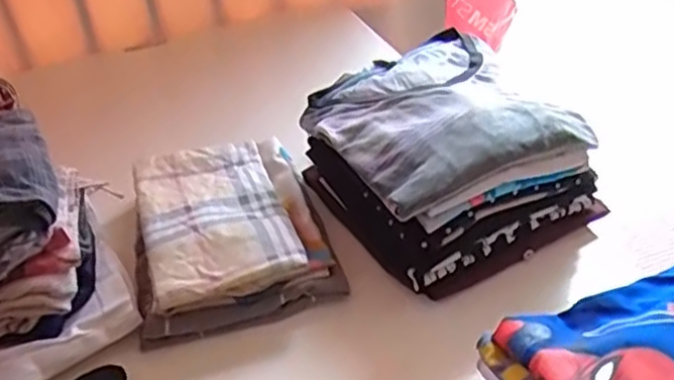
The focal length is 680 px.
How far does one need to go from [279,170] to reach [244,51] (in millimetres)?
539

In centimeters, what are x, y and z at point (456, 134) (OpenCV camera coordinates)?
(11.2, -5.2, 63.6)

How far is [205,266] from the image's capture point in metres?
0.644

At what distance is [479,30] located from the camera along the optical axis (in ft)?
4.995

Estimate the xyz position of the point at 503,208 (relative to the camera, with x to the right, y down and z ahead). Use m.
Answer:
(0.162, 0.018, 0.659)

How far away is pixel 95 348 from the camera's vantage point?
2.066 ft

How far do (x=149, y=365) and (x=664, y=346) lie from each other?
0.443 meters

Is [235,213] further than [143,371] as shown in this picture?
Yes

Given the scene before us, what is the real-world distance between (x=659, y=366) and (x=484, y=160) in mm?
255

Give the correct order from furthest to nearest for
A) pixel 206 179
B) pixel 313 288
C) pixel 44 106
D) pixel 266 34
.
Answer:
pixel 266 34
pixel 44 106
pixel 206 179
pixel 313 288

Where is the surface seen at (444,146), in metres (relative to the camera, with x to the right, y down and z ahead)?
(0.100, -0.041, 0.631)

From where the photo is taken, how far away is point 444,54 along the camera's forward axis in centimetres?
76.0

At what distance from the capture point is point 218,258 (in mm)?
649

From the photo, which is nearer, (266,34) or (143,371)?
(143,371)

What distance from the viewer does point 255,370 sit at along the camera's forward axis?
632 mm

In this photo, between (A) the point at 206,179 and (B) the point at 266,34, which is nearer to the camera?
(A) the point at 206,179

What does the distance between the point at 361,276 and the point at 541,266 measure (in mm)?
188

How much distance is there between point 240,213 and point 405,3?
0.832 m

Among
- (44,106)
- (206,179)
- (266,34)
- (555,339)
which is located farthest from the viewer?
(266,34)

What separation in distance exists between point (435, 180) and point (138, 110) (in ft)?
2.505

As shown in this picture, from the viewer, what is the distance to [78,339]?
62.2 centimetres

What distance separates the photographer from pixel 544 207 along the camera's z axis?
68.7 cm

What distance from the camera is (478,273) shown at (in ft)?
2.234
